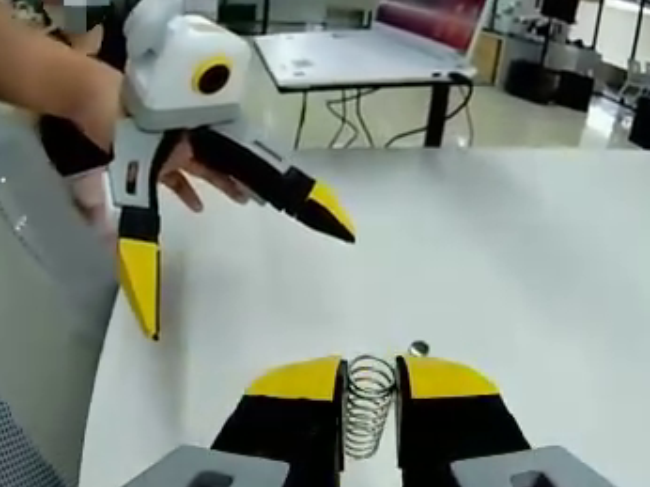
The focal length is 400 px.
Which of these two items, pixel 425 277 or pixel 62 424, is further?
pixel 425 277

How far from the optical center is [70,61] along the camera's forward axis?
23.6 centimetres

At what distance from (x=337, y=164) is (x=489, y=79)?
189.96 inches

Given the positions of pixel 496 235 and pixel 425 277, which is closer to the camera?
pixel 425 277

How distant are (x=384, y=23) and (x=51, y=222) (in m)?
0.64

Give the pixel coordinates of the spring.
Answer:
[367,405]

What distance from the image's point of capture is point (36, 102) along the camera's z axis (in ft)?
0.78

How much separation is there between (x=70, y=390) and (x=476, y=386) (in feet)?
0.88

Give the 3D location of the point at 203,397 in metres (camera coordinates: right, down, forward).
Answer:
(-0.081, 0.104, 0.243)

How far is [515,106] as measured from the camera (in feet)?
13.27

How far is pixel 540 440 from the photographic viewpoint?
8.41 inches

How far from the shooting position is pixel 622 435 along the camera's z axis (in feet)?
0.67

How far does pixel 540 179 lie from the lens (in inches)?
22.02

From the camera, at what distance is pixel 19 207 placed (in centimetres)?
23.2

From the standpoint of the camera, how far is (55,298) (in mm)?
249

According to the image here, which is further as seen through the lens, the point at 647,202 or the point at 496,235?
the point at 647,202

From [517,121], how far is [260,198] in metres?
4.01

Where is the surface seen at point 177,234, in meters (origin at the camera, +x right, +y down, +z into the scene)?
(-0.153, -0.006, 0.394)
